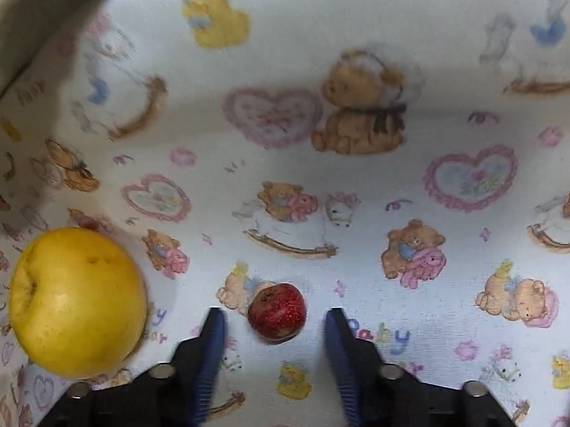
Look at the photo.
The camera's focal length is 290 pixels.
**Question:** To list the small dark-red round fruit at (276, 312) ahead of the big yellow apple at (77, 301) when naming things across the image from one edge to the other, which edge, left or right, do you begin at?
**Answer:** Right

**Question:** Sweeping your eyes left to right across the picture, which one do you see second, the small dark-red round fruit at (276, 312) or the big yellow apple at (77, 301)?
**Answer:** The small dark-red round fruit

